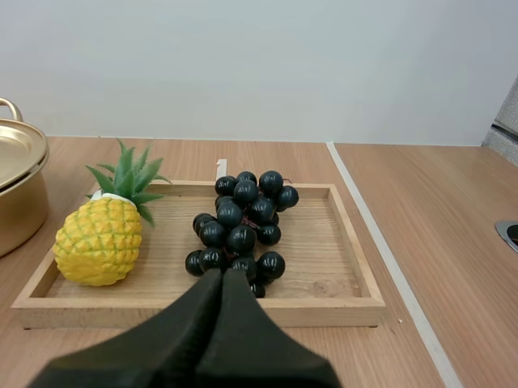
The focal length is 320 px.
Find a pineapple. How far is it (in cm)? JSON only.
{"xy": [98, 240], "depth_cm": 21.4}
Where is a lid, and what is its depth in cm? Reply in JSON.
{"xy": [22, 141], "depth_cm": 30.2}
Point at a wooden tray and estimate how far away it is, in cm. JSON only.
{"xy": [328, 287], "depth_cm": 25.7}
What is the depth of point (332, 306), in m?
0.22
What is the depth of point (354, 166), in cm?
43.8
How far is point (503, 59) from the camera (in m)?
0.43
